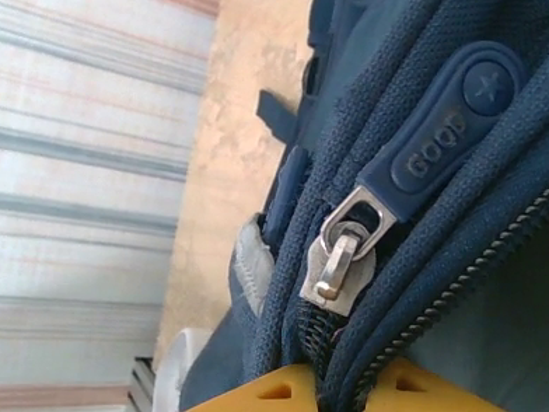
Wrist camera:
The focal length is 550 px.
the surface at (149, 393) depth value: 26.6 inches.
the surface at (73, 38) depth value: 25.9 inches.
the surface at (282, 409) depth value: 3.0 inches.
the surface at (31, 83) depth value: 25.4 inches.
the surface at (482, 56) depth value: 3.0 inches.
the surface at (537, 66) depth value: 3.0 inches.
